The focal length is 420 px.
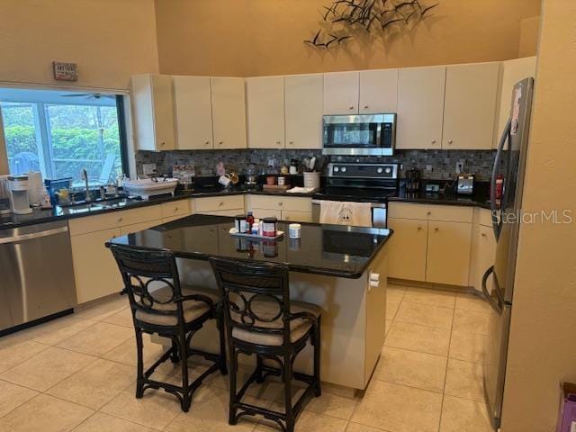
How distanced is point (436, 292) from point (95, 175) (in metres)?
3.91

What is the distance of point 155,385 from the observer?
254 centimetres

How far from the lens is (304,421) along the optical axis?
2.35m

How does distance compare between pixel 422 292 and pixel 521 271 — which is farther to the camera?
pixel 422 292

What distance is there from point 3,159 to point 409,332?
3877 millimetres

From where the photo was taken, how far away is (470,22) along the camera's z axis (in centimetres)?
420

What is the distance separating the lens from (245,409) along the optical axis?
7.48 ft

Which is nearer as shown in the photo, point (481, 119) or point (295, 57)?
point (481, 119)

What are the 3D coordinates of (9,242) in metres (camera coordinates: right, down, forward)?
(-2.18, 0.21, 3.31)

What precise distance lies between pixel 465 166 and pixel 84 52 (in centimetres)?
409

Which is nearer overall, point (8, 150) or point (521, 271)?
point (521, 271)

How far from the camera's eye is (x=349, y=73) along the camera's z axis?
4.39m

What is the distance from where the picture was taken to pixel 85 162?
4742 mm

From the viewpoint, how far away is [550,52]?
5.94 feet

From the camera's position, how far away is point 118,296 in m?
4.21

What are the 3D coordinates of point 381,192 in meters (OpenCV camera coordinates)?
(0.99, -0.25, 4.49)

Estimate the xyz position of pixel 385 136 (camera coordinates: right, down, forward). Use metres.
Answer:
(0.99, -0.81, 4.28)

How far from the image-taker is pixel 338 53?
477 centimetres

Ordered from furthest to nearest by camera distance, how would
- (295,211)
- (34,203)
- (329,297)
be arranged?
1. (295,211)
2. (34,203)
3. (329,297)

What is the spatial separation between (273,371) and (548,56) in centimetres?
223

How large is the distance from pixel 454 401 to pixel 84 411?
219cm

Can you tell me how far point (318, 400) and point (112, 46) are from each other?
4.09 m

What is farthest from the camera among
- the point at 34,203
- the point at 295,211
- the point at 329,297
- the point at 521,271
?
the point at 295,211
